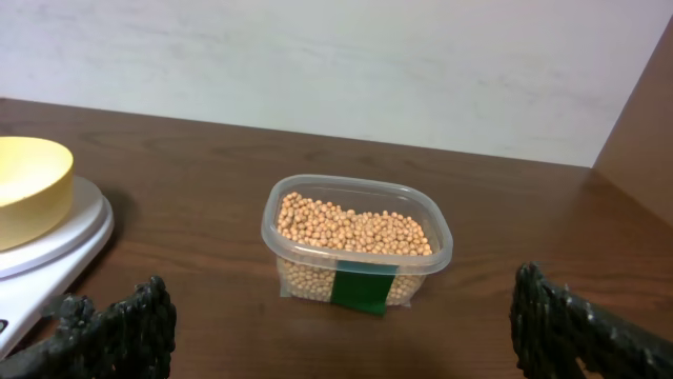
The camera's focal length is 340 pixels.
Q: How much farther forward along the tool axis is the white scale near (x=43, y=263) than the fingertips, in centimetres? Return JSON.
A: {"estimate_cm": 14.1}
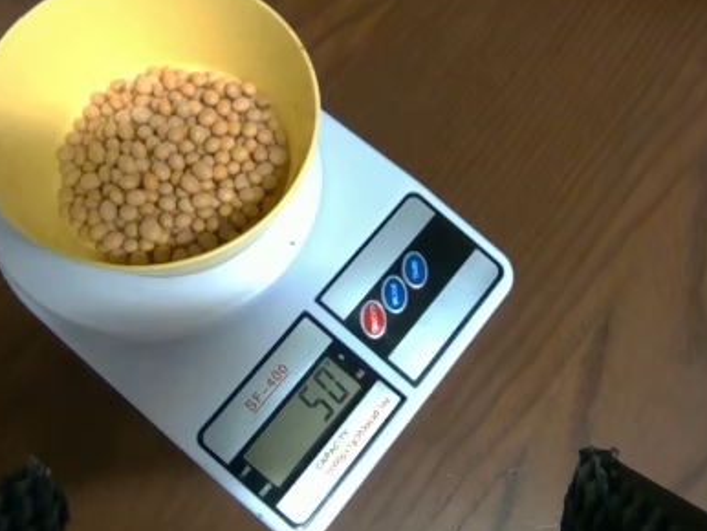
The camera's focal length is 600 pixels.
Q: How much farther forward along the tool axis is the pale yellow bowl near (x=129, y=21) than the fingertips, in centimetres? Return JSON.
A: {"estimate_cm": 18.5}
